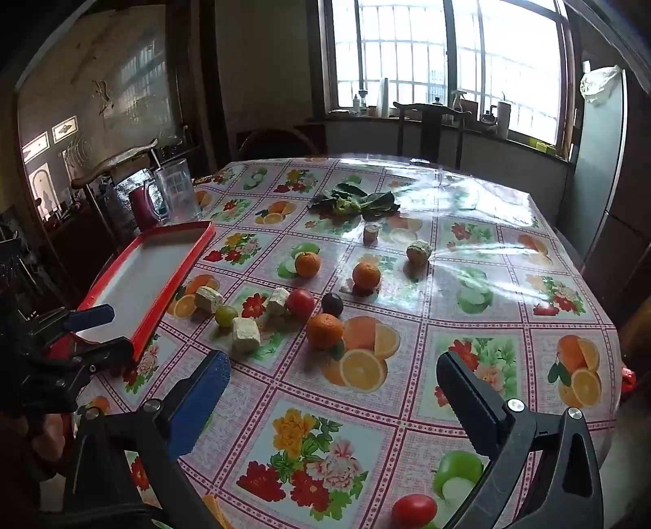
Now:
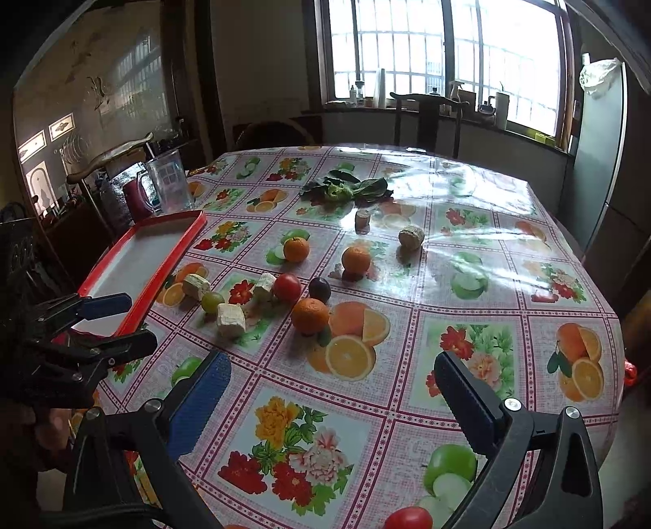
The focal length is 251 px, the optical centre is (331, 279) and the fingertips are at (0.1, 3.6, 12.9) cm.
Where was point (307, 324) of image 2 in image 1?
[321, 339]
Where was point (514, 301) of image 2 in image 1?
[517, 314]
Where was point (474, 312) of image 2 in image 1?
[479, 325]
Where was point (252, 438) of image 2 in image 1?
[270, 448]
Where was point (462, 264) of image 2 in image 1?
[468, 279]
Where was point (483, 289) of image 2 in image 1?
[487, 303]
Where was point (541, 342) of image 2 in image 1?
[542, 353]
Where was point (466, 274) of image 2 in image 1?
[472, 288]
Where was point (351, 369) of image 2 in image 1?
[364, 381]
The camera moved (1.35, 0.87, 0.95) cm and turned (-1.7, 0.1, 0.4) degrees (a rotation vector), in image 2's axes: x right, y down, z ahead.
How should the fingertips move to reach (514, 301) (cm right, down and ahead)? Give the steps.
Match in image 1: (517, 314)
Lens distortion: too large to triangulate
Estimated depth: about 22.5 cm
Right of the camera: about 20.4 cm
Down from the camera: about 2.4 cm
Offset = (right, down, depth) - fingertips = (20.4, 2.4, 22.5) - (0.1, 3.6, 12.9) = (20.3, -1.2, 9.6) cm
Would the fingertips close on that exact spot? no
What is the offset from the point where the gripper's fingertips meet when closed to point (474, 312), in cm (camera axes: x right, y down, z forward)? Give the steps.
Match in image 1: (479, 325)
Lens distortion: too large to triangulate
Estimated depth: about 23.5 cm
Right of the camera: about 15.2 cm
Down from the camera: about 3.4 cm
Offset = (right, down, depth) - fingertips = (15.2, 3.4, 23.5) - (0.1, 3.6, 12.9) = (15.1, -0.2, 10.6) cm
Would the fingertips close on that exact spot? no
